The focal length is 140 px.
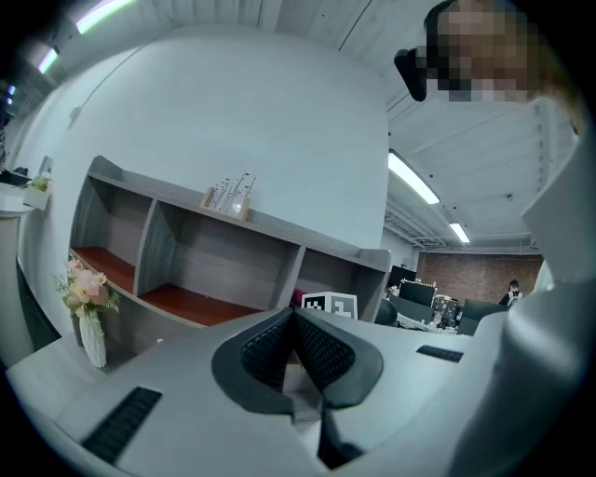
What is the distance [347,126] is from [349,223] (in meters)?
0.436

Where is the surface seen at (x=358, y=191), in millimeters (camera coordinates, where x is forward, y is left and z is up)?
(483, -230, 173)

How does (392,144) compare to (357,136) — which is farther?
(392,144)

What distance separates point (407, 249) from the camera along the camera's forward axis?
157.07 inches

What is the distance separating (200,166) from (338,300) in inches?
19.11

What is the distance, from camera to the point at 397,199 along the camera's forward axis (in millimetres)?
2473

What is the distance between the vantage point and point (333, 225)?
1.459 ft

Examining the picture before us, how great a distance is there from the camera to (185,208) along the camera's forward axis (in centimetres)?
21.9

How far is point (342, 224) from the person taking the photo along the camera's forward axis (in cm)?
45.4

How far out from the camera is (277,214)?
395 millimetres

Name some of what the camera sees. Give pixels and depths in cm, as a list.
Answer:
- shelf [187,252]: 32.2 cm

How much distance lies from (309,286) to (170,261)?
404 millimetres

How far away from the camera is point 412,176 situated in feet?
4.237

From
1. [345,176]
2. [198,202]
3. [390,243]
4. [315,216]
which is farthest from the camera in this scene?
[390,243]

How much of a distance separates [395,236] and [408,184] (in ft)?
9.693

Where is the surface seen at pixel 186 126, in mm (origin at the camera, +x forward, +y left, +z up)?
(320, 366, 373)

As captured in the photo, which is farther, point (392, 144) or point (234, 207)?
point (392, 144)

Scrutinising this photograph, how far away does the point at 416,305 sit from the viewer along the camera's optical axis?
1585mm
